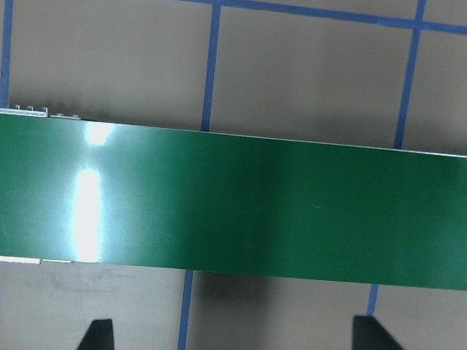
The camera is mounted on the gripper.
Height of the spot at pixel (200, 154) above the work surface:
0.070 m.
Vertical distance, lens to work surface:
0.481 m.
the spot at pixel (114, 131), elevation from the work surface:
0.070 m.
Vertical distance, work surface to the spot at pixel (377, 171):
0.070 m.
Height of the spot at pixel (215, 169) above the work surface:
0.070 m.
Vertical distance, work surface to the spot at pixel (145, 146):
0.070 m.
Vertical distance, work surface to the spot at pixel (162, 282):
0.000 m.
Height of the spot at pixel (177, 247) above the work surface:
0.072 m.
